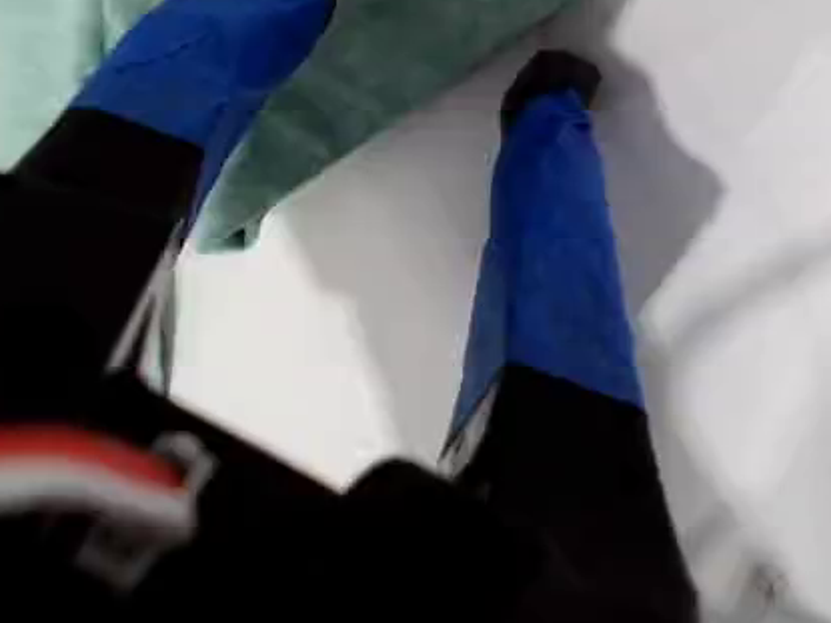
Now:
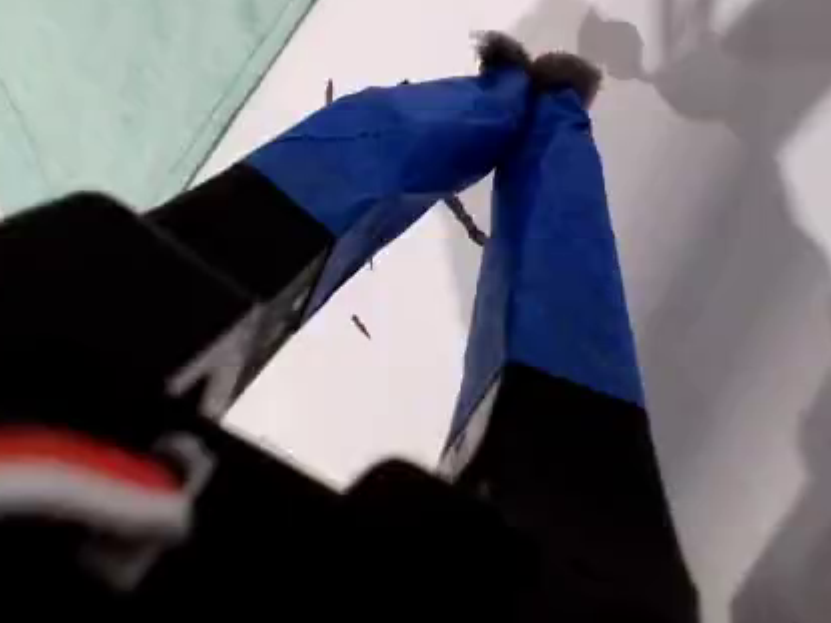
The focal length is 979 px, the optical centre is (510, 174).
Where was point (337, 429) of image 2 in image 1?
out of view
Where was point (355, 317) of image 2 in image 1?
out of view
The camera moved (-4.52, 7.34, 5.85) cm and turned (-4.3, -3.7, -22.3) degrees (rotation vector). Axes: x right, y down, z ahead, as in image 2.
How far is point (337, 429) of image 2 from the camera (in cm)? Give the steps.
In image 1: out of view, so can't triangulate
Depth by eye ≈ 24.1 cm
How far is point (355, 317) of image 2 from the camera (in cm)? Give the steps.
In image 1: out of view, so can't triangulate
Depth by eye ≈ 23.3 cm
